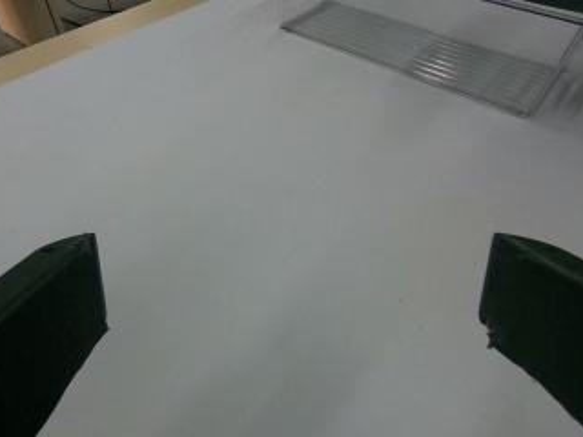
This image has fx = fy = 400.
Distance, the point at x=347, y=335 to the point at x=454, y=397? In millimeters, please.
52 millimeters.

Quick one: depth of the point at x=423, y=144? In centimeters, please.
29.7 centimeters.

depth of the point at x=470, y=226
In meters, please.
0.247 meters.

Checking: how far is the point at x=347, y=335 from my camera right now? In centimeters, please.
19.3 centimeters.

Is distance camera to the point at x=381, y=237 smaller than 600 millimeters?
Yes.

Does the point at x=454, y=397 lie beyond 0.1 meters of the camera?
Yes.

